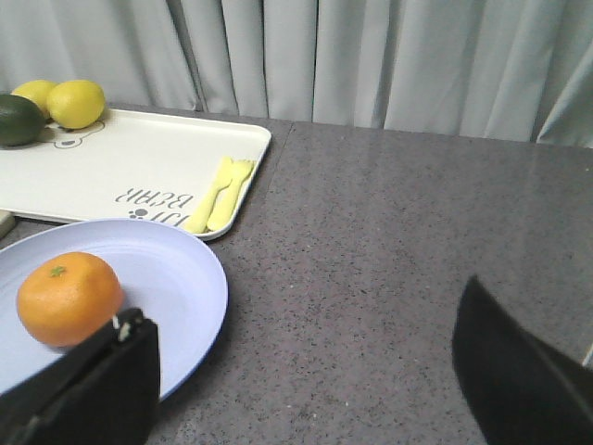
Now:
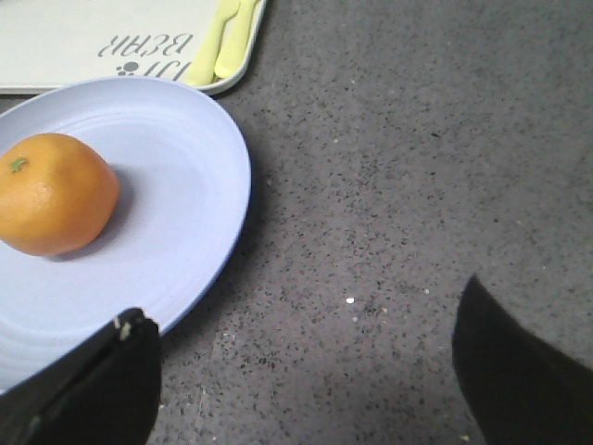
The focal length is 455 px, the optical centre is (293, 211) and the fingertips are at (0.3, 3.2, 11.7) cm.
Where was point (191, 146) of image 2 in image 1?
[181, 276]
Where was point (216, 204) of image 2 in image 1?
[195, 321]
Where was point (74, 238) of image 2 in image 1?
[85, 333]
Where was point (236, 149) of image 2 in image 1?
[217, 281]
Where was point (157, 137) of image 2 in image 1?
[155, 266]
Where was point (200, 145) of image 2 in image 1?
[189, 275]
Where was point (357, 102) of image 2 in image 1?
[310, 261]
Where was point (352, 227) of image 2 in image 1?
[297, 351]
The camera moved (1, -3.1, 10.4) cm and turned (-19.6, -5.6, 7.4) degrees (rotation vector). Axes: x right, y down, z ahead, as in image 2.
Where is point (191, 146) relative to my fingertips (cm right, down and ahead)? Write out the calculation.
In image 1: (181, 276)
Lens distortion: small
Corrected for the turn = (181, 276) rotated by (19.6, 5.6, -7.4) degrees = (226, 130)
Parallax in x = 226 − 191 = 35 px
Pixels from centre = 226 − 293 = -67 px
Depth = (focal length × move right − pixels from centre × move ahead) / parallax = (455 × 1 − (-67) × 10.4) / 35 = (455 − (-696.8)) / 35 = 1151.8 / 35 = 32.9 cm
Right of the camera = (x − centre x) × depth / focal length = (191 − 293) × 32.9 / 455 = -7.4 cm
Down from the camera = (y − centre y) × depth / focal length = (146 − 211) × 32.9 / 455 = -4.7 cm
Offset = (right, down, depth) − fingertips = (-7.4, -4.7, 32.9) − (0.3, 3.2, 11.7) = (-7.7, -7.9, 21.2) cm
Would closing now pinch that exact spot? no
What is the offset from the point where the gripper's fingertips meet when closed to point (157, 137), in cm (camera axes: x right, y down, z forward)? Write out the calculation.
In image 1: (155, 266)
Lens distortion: small
Corrected for the turn = (155, 266) rotated by (19.6, 5.6, -7.4) degrees = (199, 124)
Parallax in x = 199 − 157 = 42 px
Pixels from centre = 199 − 293 = -94 px
Depth = (focal length × move right − pixels from centre × move ahead) / parallax = (455 × 1 − (-94) × 10.4) / 42 = (455 − (-977.6)) / 42 = 1432.6 / 42 = 34.1 cm
Right of the camera = (x − centre x) × depth / focal length = (157 − 293) × 34.1 / 455 = -10.2 cm
Down from the camera = (y − centre y) × depth / focal length = (137 − 211) × 34.1 / 455 = -5.5 cm
Offset = (right, down, depth) − fingertips = (-10.2, -5.5, 34.1) − (0.3, 3.2, 11.7) = (-10.5, -8.7, 22.4) cm
Would closing now pinch that exact spot? no
